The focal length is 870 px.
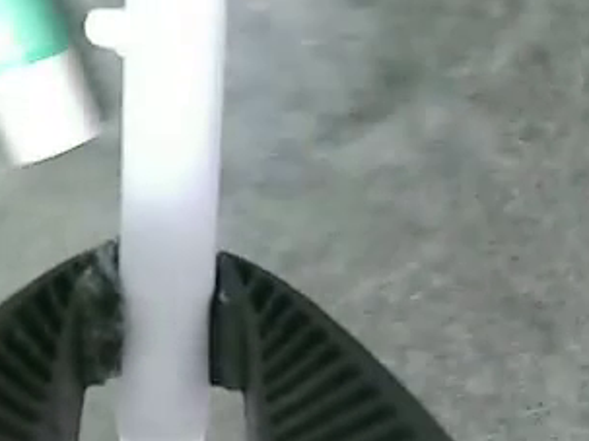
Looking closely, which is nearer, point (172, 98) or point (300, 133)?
point (172, 98)

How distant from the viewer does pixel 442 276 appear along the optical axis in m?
0.243

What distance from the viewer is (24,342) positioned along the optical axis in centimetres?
10.6

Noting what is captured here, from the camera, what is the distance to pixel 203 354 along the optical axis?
131 millimetres

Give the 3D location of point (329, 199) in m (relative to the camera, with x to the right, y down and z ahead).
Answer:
(0.009, -0.006, 0.231)

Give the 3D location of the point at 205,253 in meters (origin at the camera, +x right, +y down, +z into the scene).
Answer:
(-0.013, 0.005, 0.125)

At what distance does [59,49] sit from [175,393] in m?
0.099

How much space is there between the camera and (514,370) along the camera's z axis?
25.5 centimetres

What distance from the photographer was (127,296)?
125 millimetres

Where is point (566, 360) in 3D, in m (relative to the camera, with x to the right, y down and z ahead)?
(0.076, 0.039, 0.257)

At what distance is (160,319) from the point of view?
126 mm

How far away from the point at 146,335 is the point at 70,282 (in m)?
0.014

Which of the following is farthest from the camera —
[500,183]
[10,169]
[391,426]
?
[500,183]

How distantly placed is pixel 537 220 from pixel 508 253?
0.012 meters

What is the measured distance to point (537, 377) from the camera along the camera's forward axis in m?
0.257

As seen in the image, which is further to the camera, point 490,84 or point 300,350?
point 490,84

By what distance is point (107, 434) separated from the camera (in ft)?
0.782

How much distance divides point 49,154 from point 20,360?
0.106 meters

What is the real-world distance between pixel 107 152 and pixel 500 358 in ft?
0.402

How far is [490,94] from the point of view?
0.751 feet

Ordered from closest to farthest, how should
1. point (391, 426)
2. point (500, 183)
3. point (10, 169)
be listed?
point (391, 426), point (10, 169), point (500, 183)

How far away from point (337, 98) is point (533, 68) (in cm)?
5.1
